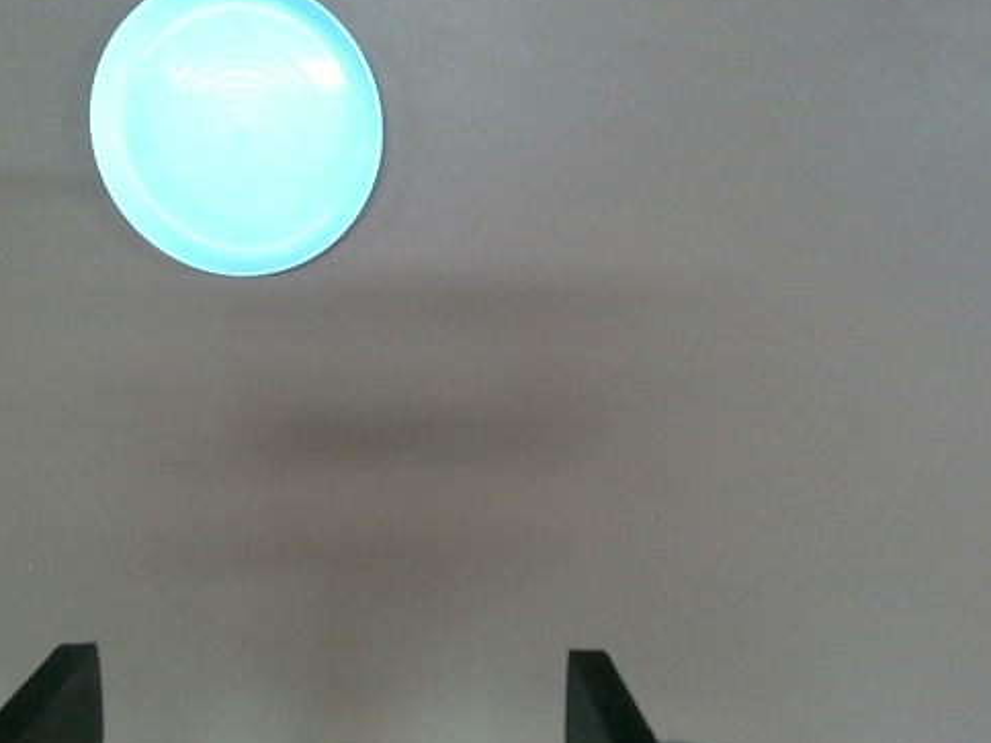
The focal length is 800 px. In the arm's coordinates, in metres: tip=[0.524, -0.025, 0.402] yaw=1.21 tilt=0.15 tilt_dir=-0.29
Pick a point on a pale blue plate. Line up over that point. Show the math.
Pale blue plate: pixel (236, 125)
Spot straight below the gripper: (366, 314)
Offset right in the picture ~ -0.083 m
Offset up in the picture ~ 0.128 m
Picture right, in the arm's axes = (cos(yaw), sin(yaw)) = (cos(1.21), sin(1.21)) = (0.353, 0.936)
Picture up, in the arm's axes = (-sin(yaw), cos(yaw)) = (-0.936, 0.353)
Move = offset right * picture right + offset up * picture up = -0.083 * (0.353, 0.936) + 0.128 * (-0.936, 0.353) = (-0.149, -0.033) m
Target = tip + move = (0.524, -0.025) + (-0.149, -0.033) = (0.375, -0.058) m
Distance to move = sqrt((-0.149)**2 + (-0.033)**2) = 0.153 m
Lined up to begin with (within 0.02 m)? 0.153 >= 0.02, so no
